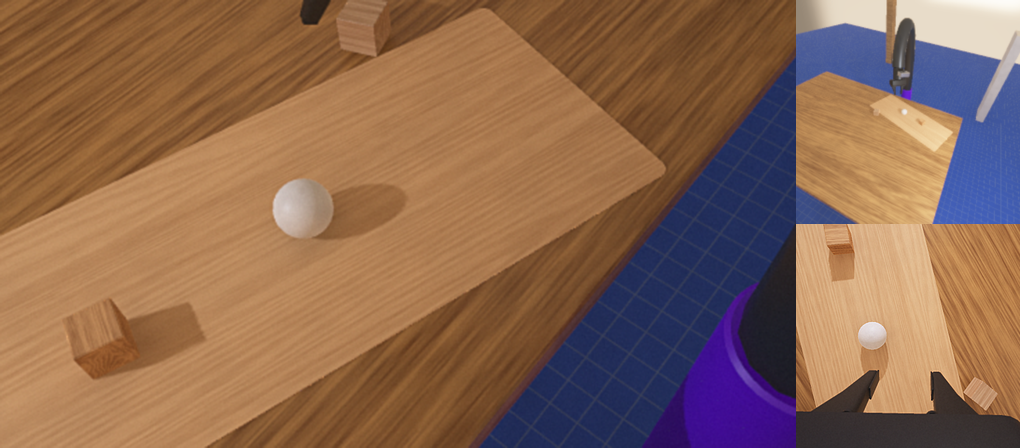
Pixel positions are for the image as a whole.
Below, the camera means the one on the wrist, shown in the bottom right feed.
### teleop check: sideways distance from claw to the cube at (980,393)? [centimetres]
10.0 cm to the right.

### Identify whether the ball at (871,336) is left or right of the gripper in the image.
Left.

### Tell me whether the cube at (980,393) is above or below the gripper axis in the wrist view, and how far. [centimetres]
9.9 cm down.

